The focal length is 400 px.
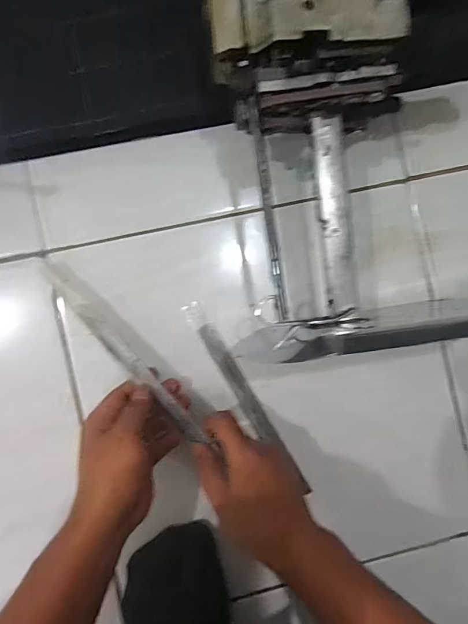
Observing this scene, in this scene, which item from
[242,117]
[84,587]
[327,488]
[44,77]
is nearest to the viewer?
[84,587]

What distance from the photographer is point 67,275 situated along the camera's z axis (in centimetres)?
40.4

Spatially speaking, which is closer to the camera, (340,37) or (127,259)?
(340,37)

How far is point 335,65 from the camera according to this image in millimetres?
316

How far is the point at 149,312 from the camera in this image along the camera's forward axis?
1.404 feet

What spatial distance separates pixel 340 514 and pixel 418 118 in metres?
0.45

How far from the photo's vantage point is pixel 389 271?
44.7 centimetres

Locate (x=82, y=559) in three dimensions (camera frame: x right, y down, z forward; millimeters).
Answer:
(-112, 182, 297)

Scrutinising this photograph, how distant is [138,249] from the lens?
0.43m

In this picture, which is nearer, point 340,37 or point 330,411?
point 340,37

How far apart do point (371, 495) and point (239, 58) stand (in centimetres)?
45.2

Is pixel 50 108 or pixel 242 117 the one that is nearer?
pixel 242 117

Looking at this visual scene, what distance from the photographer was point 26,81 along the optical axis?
1.278 ft

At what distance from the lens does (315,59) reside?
314 millimetres

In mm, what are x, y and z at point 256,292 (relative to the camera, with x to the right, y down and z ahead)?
(24, -21, 436)

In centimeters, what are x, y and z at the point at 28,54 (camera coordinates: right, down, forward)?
(-19.5, -24.3, 38.1)

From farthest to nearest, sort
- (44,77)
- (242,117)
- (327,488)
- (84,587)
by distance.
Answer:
1. (327,488)
2. (44,77)
3. (242,117)
4. (84,587)

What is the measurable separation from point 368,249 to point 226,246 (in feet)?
0.51

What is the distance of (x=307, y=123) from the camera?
0.33 metres

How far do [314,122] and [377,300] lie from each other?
0.20m

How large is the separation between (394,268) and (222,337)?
0.672ft

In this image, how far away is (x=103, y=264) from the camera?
0.42 meters

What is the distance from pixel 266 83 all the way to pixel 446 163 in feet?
0.83
